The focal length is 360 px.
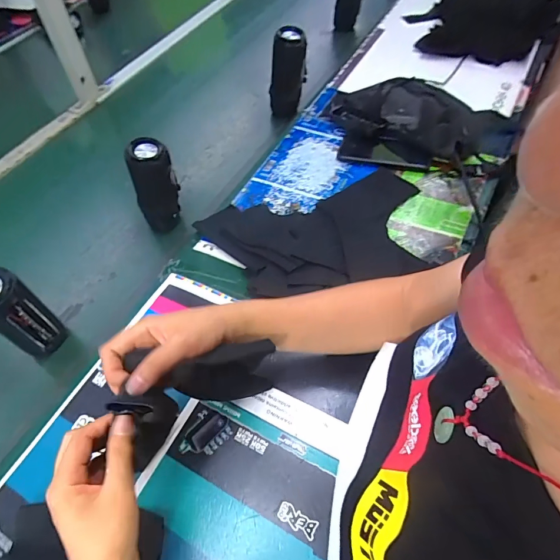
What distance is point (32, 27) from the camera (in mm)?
1091

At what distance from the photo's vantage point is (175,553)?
332 millimetres

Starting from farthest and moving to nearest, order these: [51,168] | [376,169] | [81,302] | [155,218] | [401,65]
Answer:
1. [401,65]
2. [51,168]
3. [376,169]
4. [155,218]
5. [81,302]

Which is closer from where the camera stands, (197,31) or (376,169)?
(376,169)

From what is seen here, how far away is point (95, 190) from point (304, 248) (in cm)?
59.4

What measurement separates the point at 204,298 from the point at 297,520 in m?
0.313

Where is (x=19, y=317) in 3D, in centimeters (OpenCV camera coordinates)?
(-32.5, 4.7, 41.1)

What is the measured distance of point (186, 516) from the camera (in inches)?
14.00

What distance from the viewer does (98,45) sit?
1.128m

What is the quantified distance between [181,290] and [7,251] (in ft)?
1.371

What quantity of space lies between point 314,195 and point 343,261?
175 mm

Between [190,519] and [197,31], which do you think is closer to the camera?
[190,519]

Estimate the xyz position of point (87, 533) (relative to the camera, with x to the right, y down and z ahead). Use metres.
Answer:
(-0.137, 0.181, 0.223)

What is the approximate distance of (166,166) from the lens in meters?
0.548

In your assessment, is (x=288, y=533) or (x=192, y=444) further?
(x=192, y=444)

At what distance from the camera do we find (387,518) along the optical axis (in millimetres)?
224

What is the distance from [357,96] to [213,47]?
47.2 centimetres

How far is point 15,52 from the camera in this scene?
3.476 ft

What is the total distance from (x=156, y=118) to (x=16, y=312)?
2.038 ft

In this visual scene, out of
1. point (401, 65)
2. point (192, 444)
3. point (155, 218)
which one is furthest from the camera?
point (401, 65)

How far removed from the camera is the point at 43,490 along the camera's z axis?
1.186ft

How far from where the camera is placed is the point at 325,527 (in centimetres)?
35.1

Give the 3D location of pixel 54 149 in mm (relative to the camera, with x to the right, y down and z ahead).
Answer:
(-511, -290, 800)
